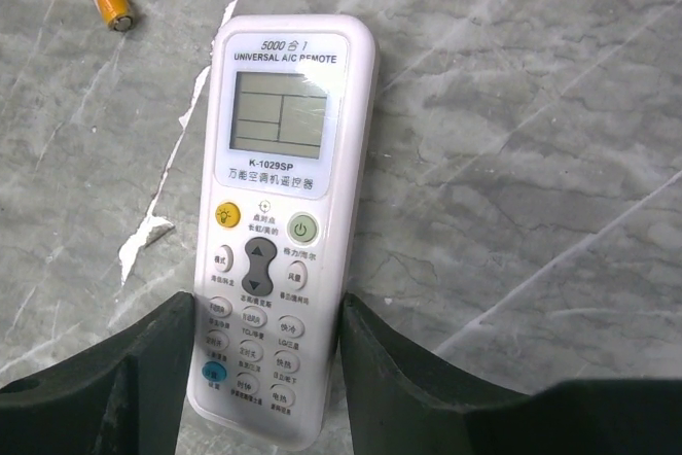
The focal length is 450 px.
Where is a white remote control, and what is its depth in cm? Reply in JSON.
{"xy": [294, 66], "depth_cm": 12.3}
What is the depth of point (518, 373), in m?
0.147
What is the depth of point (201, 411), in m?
0.151
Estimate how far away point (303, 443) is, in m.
0.139
